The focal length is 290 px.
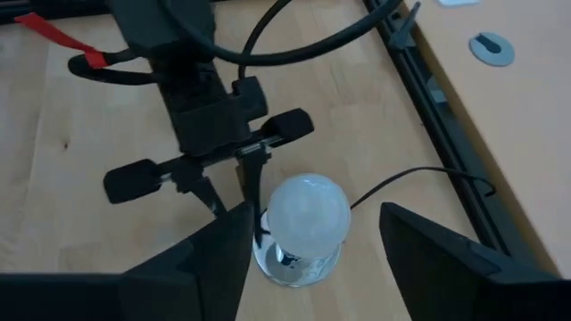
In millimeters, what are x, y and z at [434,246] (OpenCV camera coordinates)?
(36, 21, 71)

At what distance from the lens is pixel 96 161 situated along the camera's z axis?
14.18 inches

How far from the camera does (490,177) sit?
14.77 inches

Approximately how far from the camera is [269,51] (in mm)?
447

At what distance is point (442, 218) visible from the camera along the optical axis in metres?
0.349

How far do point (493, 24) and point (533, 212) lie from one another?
33.4cm

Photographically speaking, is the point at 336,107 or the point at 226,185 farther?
the point at 336,107

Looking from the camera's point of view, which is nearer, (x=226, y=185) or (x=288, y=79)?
(x=226, y=185)

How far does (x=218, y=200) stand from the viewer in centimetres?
26.1

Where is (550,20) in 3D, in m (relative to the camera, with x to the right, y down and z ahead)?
(0.456, -0.246, 0.502)

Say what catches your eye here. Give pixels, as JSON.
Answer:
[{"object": "thin black cord", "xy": [417, 168]}]

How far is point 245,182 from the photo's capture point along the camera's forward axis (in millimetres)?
268

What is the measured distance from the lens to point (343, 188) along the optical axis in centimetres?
35.9

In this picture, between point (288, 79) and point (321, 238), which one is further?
point (288, 79)

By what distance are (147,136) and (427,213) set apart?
36.7 centimetres

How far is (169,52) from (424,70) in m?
0.375

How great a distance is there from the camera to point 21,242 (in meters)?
0.317

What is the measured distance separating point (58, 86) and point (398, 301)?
522mm
